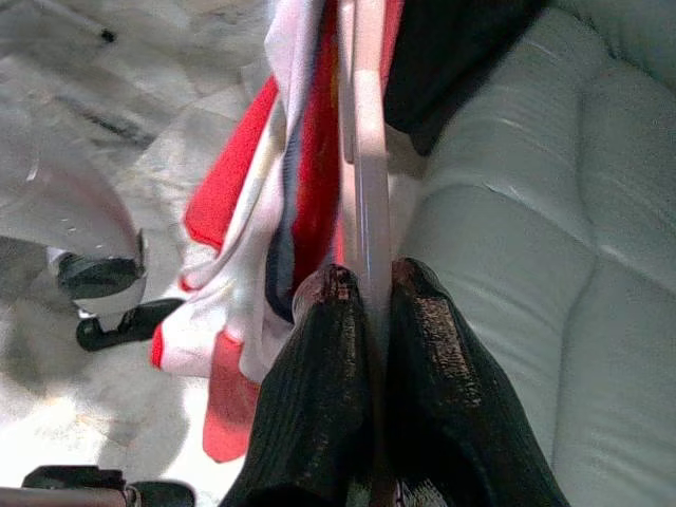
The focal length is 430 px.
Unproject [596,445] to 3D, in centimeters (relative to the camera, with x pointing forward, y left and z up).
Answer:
(46.1, -28.2, -21.5)

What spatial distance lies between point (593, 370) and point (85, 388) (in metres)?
0.76

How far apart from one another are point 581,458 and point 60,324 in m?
0.81

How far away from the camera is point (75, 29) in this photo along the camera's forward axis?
1109 millimetres

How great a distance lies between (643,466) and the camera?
45.9 centimetres

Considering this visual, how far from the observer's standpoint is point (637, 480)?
0.45 m

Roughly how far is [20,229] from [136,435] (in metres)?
0.48

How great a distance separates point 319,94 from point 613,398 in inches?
20.75

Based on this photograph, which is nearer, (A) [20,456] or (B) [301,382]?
(B) [301,382]

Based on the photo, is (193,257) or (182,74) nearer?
(193,257)

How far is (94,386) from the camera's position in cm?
71.1

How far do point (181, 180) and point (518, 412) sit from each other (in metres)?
0.97

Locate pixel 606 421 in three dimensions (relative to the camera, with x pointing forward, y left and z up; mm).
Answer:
(475, -303, -196)

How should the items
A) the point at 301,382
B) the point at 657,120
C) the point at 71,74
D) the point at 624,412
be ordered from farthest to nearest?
the point at 71,74 > the point at 657,120 > the point at 624,412 > the point at 301,382

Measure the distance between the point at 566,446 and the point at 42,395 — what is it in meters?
0.76

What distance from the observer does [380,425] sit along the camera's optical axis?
0.07 meters

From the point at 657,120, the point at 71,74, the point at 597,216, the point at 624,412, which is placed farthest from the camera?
the point at 71,74

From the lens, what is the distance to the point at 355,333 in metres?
0.07

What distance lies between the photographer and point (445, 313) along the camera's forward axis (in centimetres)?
7.0

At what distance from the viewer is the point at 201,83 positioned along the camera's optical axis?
1098mm

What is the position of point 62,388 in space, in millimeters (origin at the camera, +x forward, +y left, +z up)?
(700, 452, -232)

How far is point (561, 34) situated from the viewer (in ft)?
2.73

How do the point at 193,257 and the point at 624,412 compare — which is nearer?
the point at 624,412
